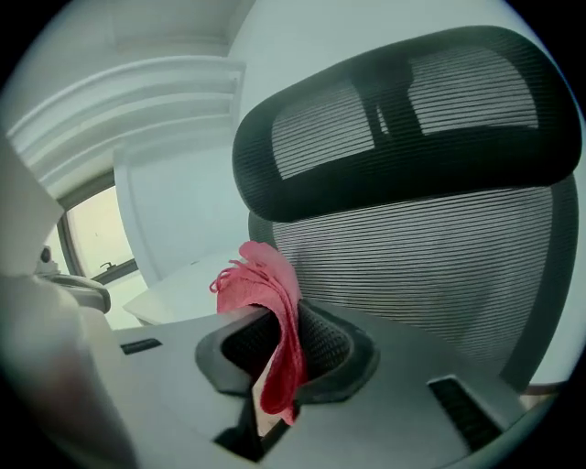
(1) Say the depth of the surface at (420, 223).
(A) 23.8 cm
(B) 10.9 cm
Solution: (B)
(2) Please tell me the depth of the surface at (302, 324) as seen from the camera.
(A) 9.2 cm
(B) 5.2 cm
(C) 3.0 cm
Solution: (A)
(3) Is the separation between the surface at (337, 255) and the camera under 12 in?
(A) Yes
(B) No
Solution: (A)
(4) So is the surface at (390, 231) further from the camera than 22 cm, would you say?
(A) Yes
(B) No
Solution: (B)
